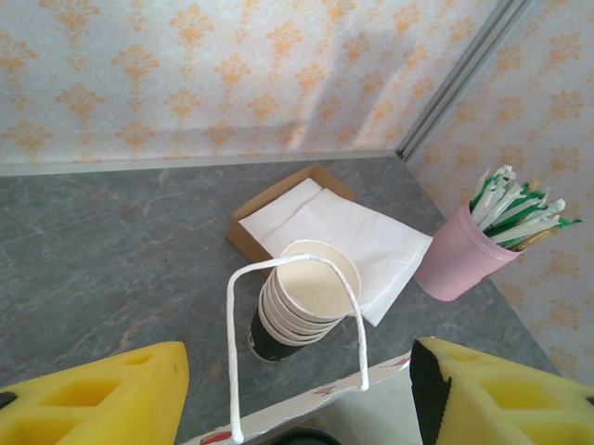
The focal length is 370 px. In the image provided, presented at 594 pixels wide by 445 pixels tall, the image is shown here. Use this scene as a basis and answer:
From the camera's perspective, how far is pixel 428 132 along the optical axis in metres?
0.861

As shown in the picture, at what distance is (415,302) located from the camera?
0.613 metres

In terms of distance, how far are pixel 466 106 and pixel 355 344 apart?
0.573m

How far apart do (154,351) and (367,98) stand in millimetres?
737

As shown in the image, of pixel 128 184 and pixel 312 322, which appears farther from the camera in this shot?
pixel 128 184

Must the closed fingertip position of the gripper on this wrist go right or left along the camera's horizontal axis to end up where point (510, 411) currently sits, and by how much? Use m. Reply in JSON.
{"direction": "right", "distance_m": 0.034}

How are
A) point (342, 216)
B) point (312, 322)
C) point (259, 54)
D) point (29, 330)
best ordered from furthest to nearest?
1. point (342, 216)
2. point (259, 54)
3. point (29, 330)
4. point (312, 322)

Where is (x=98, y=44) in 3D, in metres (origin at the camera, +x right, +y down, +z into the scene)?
(-0.247, -0.228, 0.462)

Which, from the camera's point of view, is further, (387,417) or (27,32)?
(27,32)

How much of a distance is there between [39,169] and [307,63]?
45.5cm

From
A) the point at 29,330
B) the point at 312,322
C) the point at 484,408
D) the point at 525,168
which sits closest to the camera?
the point at 484,408

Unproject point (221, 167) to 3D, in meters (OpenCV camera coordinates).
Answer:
(-0.128, -0.101, 0.658)

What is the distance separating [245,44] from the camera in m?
0.543

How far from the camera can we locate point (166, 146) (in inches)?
24.88

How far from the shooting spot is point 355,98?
72.6 cm

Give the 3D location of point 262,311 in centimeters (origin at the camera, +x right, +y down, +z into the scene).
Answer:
(-3.2, 9.5, 38.9)

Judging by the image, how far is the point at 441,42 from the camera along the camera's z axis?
69.4 cm

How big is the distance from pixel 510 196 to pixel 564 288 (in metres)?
0.295

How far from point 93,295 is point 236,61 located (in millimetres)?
390

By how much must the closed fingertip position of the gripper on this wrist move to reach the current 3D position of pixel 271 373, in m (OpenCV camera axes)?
(-0.028, 0.156, 0.368)

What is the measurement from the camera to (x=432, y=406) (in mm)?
78

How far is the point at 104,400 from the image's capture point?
0.064m

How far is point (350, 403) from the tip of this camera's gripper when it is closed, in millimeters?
291

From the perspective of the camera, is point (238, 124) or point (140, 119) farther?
point (238, 124)

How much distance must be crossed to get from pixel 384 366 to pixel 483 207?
377 millimetres

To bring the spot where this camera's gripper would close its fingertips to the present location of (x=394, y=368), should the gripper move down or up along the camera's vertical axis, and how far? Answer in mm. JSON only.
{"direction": "down", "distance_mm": 57}

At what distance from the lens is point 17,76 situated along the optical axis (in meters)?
0.454
